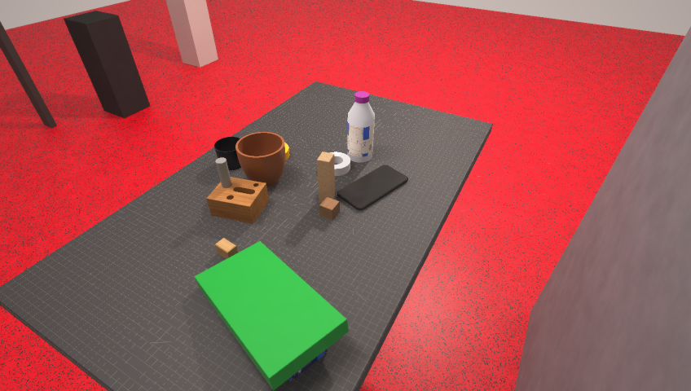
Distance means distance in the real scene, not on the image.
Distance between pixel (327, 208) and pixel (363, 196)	3.5 in
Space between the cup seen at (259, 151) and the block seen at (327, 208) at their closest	4.6 in
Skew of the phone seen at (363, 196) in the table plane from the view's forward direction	47 deg
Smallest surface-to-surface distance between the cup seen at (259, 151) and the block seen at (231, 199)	0.7 in
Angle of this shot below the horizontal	40 deg
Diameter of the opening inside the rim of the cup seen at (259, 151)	3.4 in
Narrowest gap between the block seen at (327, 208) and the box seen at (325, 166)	0.4 in
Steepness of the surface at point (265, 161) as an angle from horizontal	89 deg
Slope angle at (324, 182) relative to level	90 deg
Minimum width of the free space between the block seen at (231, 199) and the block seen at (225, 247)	2.5 in
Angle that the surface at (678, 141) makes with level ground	90 deg
